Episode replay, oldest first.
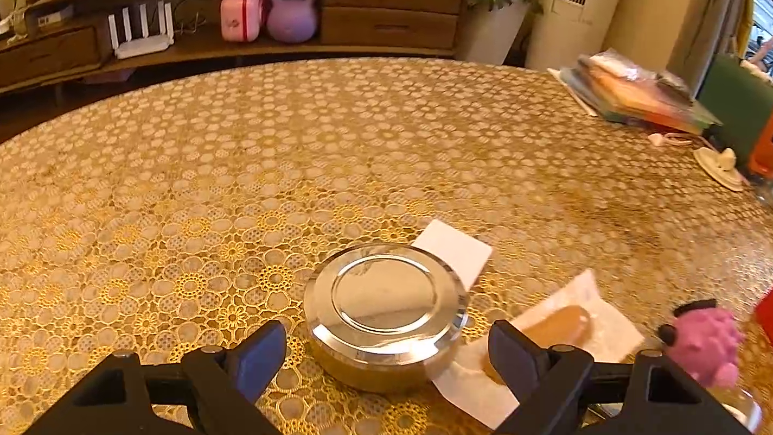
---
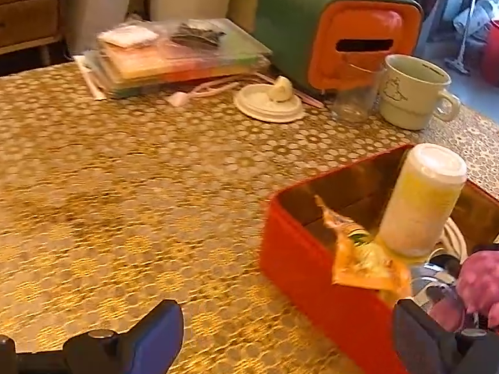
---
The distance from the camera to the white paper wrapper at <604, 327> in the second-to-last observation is 19.9 centimetres.
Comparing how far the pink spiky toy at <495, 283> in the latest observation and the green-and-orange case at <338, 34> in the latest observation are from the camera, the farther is the green-and-orange case.
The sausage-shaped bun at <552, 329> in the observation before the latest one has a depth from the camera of 18.7 centimetres.
